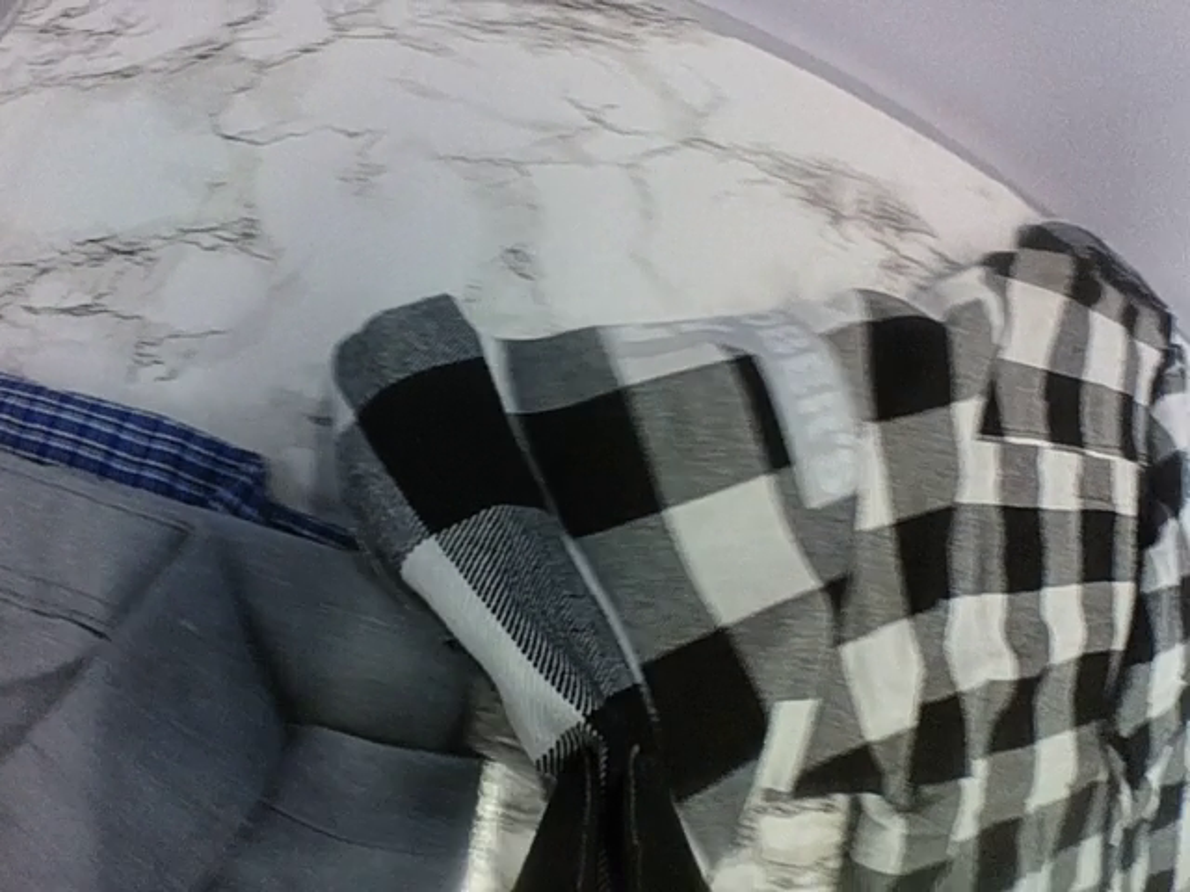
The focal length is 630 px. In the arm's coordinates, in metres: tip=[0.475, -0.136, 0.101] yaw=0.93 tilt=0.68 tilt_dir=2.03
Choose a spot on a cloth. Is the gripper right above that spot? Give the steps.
Cloth: at (131, 446)
Where the gripper would land: (515, 692)
Error right in the image ≈ -0.104 m
Error up in the image ≈ 0.062 m
Image right, in the arm's axes = (cos(yaw), sin(yaw)) = (cos(0.93), sin(0.93)) = (0.598, 0.802)
Image up, in the arm's axes = (-sin(yaw), cos(yaw)) = (-0.802, 0.598)
Move = error right · image right + error up · image up = -0.104 · (0.598, 0.802) + 0.062 · (-0.802, 0.598) = (-0.112, -0.046) m
Target = tip + move = (0.475, -0.136) + (-0.112, -0.046) = (0.363, -0.182) m
Distance to move = √((-0.112)² + (-0.046)²) = 0.121 m
Lined up (within 0.02 m)? 0.121 ≥ 0.02, so no
